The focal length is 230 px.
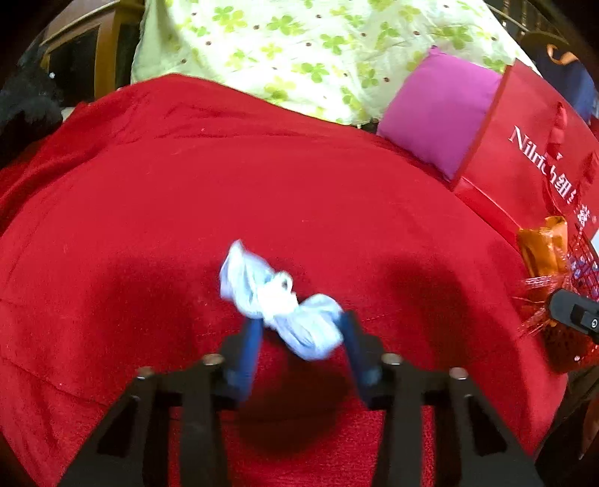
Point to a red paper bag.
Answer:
[532, 150]

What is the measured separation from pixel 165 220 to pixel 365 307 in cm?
16.7

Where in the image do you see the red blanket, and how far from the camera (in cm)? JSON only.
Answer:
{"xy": [187, 195], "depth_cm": 19.0}

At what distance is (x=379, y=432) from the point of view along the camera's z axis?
9.0cm

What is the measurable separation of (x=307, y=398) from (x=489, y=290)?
22.9 centimetres

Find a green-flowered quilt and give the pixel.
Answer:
(318,49)

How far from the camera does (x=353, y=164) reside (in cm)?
30.8

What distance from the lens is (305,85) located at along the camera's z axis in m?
0.58

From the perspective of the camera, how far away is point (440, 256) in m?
0.20

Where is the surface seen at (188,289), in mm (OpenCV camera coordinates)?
(-68, 20, 129)

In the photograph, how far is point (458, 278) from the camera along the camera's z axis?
18.8cm

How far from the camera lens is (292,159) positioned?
0.912 ft

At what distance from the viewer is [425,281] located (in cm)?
17.5

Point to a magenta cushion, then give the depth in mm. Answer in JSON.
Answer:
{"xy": [438, 109], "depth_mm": 372}

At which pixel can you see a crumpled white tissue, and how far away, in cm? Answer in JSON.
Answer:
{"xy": [279, 300], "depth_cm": 11.0}

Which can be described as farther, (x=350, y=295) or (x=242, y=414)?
(x=350, y=295)

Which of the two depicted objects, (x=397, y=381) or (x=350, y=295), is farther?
(x=350, y=295)

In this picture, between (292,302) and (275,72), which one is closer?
(292,302)

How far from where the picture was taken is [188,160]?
9.31 inches

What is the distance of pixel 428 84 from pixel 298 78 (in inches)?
15.94

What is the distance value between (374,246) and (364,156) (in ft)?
0.74

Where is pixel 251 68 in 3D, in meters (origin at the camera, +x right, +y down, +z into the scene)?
(-0.142, -0.564, 0.505)
